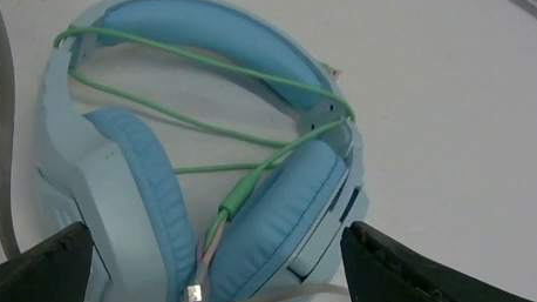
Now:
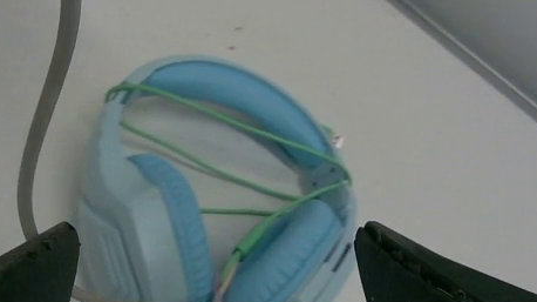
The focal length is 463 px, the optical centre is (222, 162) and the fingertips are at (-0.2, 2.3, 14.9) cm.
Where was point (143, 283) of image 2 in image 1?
[108, 259]
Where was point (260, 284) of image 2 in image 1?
[252, 247]
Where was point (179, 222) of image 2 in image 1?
[146, 182]
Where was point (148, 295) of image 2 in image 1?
[115, 273]
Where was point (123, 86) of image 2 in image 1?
[71, 31]
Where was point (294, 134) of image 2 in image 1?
[285, 72]
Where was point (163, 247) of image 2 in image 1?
[128, 213]
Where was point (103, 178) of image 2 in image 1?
[52, 140]
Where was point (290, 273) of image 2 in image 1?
[287, 229]
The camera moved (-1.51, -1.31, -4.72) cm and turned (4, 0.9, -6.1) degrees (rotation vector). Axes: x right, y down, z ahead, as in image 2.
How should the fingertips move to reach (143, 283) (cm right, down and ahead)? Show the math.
Same point in image 1: (108, 259)
Lens distortion: small
Without the rotation = (108, 259) rotated by (-4, -0.9, 6.1) degrees = (87, 280)
Parallax in x = 87 - 143 = -56 px
Pixels from centre = 87 - 222 = -135 px
Depth = (focal length * move right - pixels from centre * move ahead) / parallax = (463 * (-1.51) - (-135) * (-4.72)) / (-56) = (-699.13 - 637.2) / (-56) = -1336.33 / (-56) = 23.9 cm
Right of the camera = (x - centre x) * depth / focal length = (143 - 222) * 23.9 / 463 = -4.1 cm
Down from the camera = (y - centre y) * depth / focal length = (283 - 162) * 23.9 / 463 = 6.2 cm
From the fingertips = (right, down, depth) - fingertips = (-4.1, 6.2, 23.9) - (-0.2, 2.3, 14.9) = (-3.9, 3.9, 9.0) cm
Between the fingers? no
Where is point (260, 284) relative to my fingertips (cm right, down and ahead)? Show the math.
Same point in image 1: (252, 247)
Lens distortion: small
Without the rotation = (252, 247) rotated by (-4, -0.9, 6.1) degrees = (234, 283)
Parallax in x = 234 - 260 = -26 px
Pixels from centre = 234 - 222 = 12 px
Depth = (focal length * move right - pixels from centre * move ahead) / parallax = (463 * (-1.51) - 12 * (-4.72)) / (-26) = (-699.13 - (-56.64)) / (-26) = -642.49 / (-26) = 24.7 cm
Right of the camera = (x - centre x) * depth / focal length = (260 - 222) * 24.7 / 463 = 2.0 cm
Down from the camera = (y - centre y) * depth / focal length = (284 - 162) * 24.7 / 463 = 6.5 cm
From the fingertips = (right, down, depth) - fingertips = (2.0, 6.5, 24.7) - (-0.2, 2.3, 14.9) = (2.2, 4.2, 9.8) cm
Between the fingers? no
